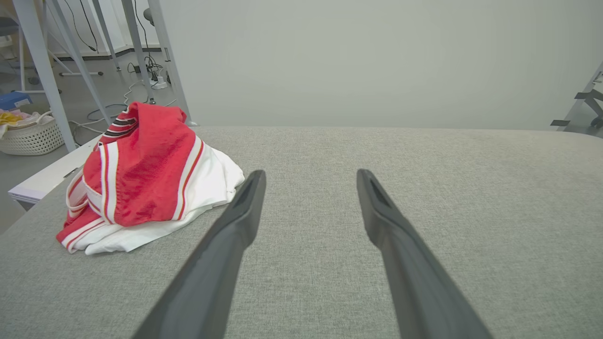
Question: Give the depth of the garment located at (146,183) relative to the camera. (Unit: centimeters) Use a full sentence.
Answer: The garment located at (146,183) has a depth from the camera of 22.7 centimeters.

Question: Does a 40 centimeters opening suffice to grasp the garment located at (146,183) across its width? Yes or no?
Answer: yes

